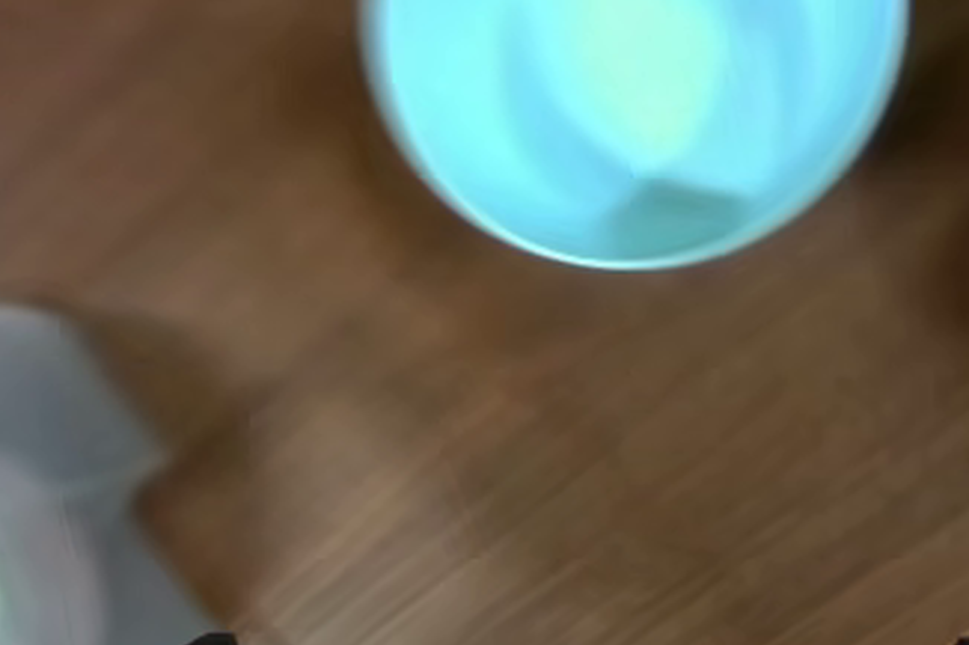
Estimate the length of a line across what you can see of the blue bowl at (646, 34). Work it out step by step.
Real size: about 12.0 cm
Edges: (364, 34), (902, 34)
Apparent size = 902 - 364 = 538 px
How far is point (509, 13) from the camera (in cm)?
26.1
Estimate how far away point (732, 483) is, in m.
0.259
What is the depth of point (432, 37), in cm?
23.9
